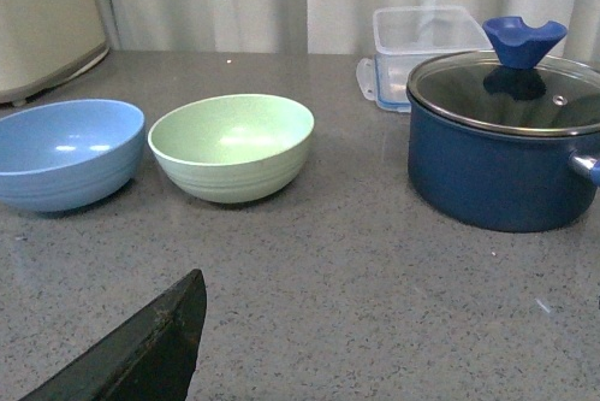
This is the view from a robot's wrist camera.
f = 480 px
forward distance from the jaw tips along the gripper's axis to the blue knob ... 27 cm
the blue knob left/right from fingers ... 11 cm right
